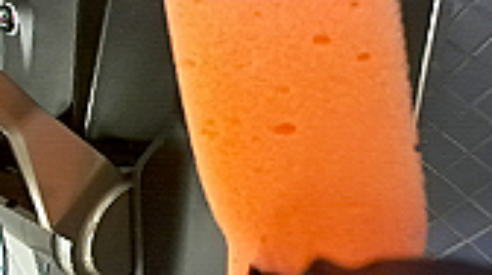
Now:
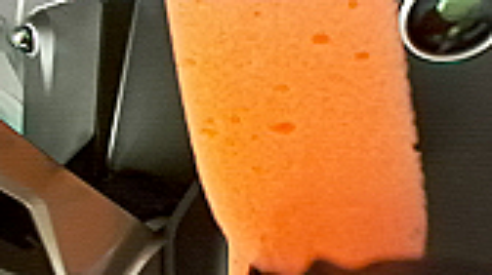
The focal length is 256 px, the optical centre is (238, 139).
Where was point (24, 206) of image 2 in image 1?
[2, 132]
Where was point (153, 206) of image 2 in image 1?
[125, 161]
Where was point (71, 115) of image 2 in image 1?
[50, 89]
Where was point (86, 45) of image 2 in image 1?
[64, 21]
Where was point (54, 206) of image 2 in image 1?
[31, 137]
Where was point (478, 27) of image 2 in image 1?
out of view
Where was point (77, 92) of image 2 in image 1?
[56, 66]
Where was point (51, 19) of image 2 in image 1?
[30, 1]
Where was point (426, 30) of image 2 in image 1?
out of view
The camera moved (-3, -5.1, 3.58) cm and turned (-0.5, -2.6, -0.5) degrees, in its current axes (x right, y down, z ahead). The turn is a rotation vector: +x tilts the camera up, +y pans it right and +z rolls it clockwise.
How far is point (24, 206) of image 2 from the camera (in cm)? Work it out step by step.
Match in image 1: (2, 132)
Lens distortion: small
With the camera's turn undone = (2, 132) rotated by (0.5, 2.6, 0.5) degrees = (23, 128)
Shift in y = 128 - 206 = -78 px
Pixels from centre = 128 - 139 = -11 px
Depth = (focal length * move down - pixels from centre * move ahead) / shift = (256 * (-5.1) - (-11) * 3.58) / (-78) = (-1305.6 - (-39.38)) / (-78) = -1266.22 / (-78) = 16.2 cm
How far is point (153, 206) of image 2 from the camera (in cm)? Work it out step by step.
Match in image 1: (125, 161)
Lens distortion: small
With the camera's turn undone = (125, 161) rotated by (0.5, 2.6, 0.5) degrees = (139, 157)
Shift in y = 157 - 206 = -49 px
Pixels from centre = 157 - 139 = 18 px
Depth = (focal length * move down - pixels from centre * move ahead) / shift = (256 * (-5.1) - 18 * 3.58) / (-49) = (-1305.6 - 64.44) / (-49) = -1370.04 / (-49) = 28.0 cm
